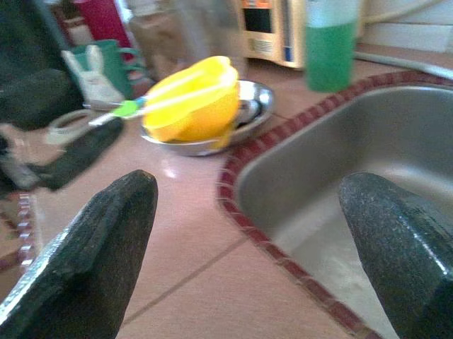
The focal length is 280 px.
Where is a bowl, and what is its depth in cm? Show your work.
Location: (199, 102)
Opposite edges: (148, 98), (238, 98)
Apparent span = 238 - 148 = 90 px
Real span ≈ 10.3 cm
Distance from the camera = focal length × real span / apparent span = 280 × 10.3 / 90 = 32.0 cm
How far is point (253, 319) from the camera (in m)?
0.164
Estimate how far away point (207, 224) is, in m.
0.230
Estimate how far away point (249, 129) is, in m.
0.288
